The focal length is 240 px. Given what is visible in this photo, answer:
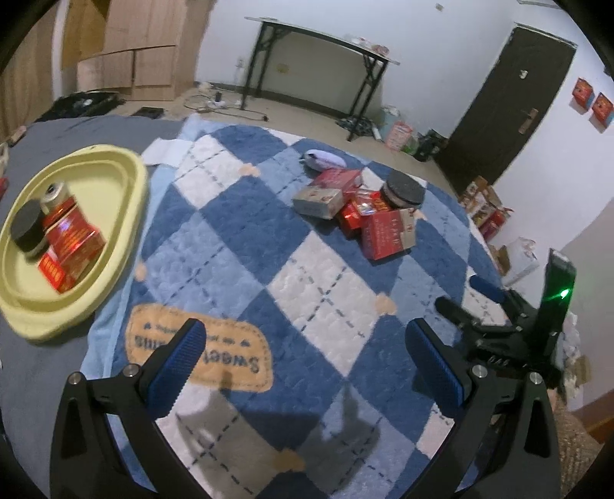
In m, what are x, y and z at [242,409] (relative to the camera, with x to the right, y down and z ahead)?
(-0.055, 0.138, 0.169)

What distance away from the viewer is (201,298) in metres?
0.215

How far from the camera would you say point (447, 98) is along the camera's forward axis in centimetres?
164.7

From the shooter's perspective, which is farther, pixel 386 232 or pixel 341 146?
pixel 341 146

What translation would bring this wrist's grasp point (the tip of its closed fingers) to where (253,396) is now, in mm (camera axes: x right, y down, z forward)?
(-46, 93, 49)

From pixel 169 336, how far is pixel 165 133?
346mm

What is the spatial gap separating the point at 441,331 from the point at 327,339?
167 mm

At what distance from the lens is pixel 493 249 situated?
3.715 ft

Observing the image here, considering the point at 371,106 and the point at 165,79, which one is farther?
the point at 371,106

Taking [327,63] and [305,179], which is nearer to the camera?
[305,179]

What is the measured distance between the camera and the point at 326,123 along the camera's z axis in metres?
1.767

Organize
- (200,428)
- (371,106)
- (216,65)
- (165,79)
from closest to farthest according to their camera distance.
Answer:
(200,428), (165,79), (216,65), (371,106)

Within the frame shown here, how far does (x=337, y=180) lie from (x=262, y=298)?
6.77 inches

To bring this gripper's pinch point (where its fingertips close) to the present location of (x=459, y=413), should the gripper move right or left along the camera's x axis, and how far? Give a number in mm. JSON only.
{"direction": "right", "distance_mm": 49}

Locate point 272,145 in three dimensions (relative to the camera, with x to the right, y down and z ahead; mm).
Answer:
(-55, -185, 372)

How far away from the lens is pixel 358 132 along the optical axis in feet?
6.032

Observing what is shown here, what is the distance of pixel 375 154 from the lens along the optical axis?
1.708 m

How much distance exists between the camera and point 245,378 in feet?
0.612

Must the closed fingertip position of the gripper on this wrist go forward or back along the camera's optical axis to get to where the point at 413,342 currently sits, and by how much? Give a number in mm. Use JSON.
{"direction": "back", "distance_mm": 38}

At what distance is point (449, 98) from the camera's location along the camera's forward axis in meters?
1.638

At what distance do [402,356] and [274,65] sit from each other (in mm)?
2161

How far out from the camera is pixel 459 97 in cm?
159.7

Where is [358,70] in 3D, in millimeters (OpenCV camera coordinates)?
(461, -1582, 1555)

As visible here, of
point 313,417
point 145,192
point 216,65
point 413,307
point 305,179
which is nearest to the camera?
point 313,417

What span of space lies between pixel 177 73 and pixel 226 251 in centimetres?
182.7

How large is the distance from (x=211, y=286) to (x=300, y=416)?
0.154m

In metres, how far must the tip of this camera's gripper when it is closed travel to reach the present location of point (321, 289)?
0.129
